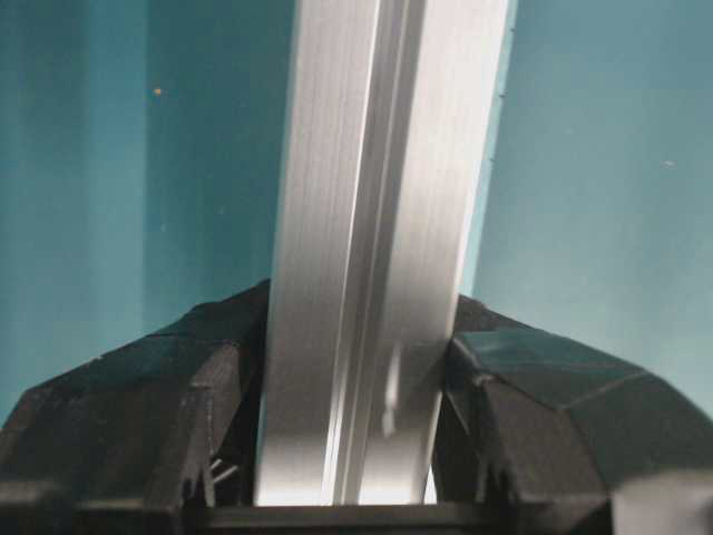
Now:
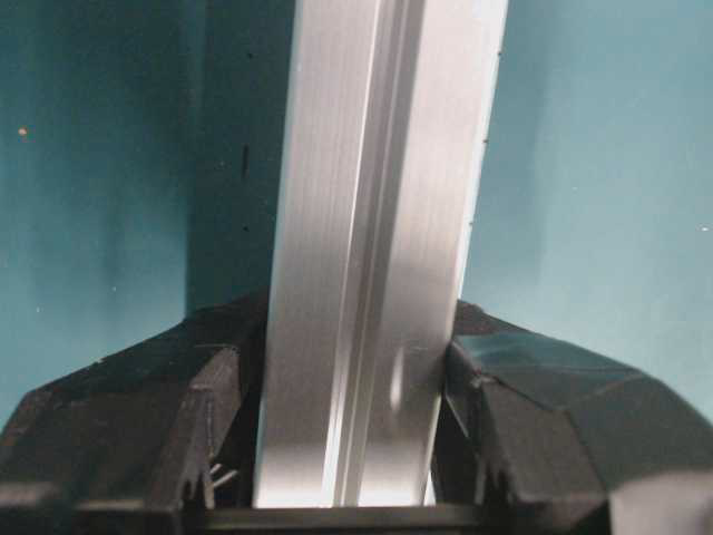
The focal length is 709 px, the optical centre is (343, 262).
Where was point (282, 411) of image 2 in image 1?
moved
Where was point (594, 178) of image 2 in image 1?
[603, 120]
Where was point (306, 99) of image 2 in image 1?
moved
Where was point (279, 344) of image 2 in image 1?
moved
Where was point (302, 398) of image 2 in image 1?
moved
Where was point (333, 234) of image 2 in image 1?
moved
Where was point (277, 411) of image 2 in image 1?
moved
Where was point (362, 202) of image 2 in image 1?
moved
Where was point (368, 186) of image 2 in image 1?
moved
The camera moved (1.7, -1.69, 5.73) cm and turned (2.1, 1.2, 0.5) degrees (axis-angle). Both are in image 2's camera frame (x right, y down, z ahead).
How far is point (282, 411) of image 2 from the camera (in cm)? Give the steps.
Match in image 1: it moved, so can't triangulate
Depth ≈ 11.3 cm
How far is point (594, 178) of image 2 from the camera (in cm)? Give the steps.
Match in image 1: (603, 120)
Lens distortion: small
With the camera's turn undone = (603, 120) rotated by (-2.1, -1.2, -0.5) degrees = (584, 146)
Parallax in y = 146 − 178 = -32 px
Pixels from centre = 146 − 262 = -116 px
Depth = (focal length × move down − pixels from centre × move ahead) ÷ parallax = (709 × (-1.69) − (-116) × 5.73) ÷ (-32) = (-1198.21 − (-664.68)) ÷ (-32) = -533.53 ÷ (-32) = 16.7 cm
